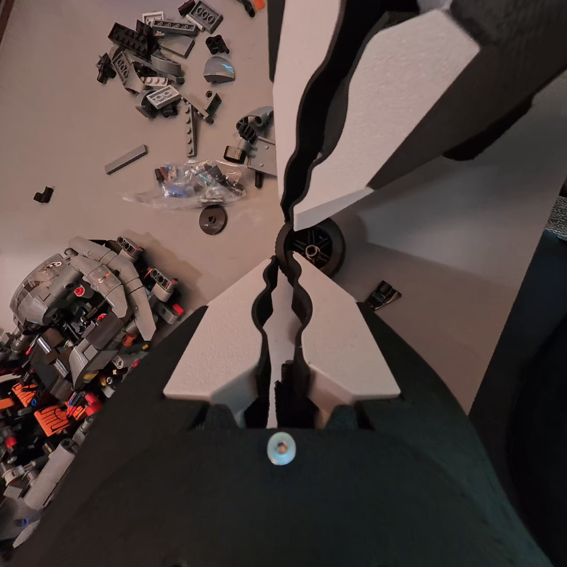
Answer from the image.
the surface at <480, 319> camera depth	0.14 m.
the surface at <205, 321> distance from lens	0.09 m.
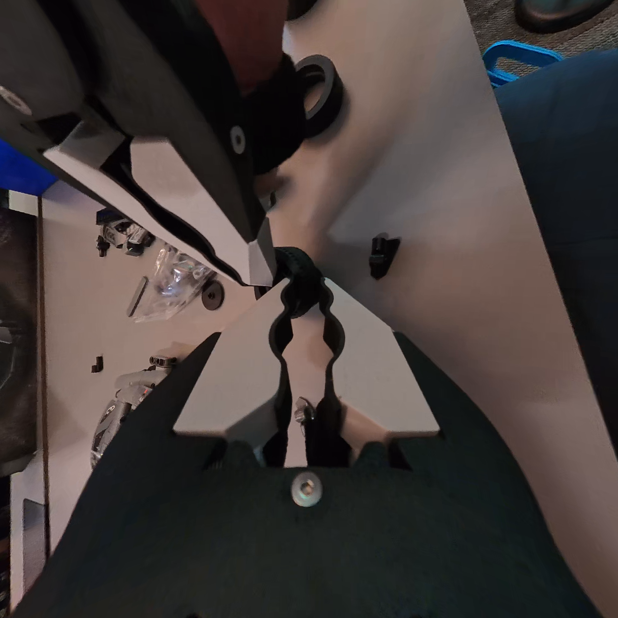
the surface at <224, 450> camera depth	0.06 m.
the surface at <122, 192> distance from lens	0.09 m.
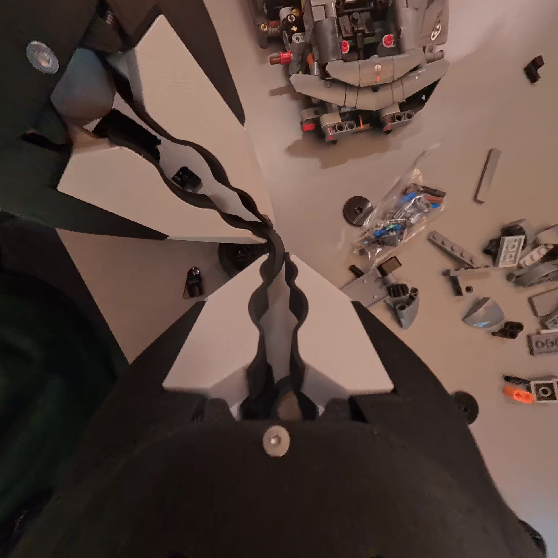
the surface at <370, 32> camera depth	0.16 m.
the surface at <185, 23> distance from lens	0.07 m.
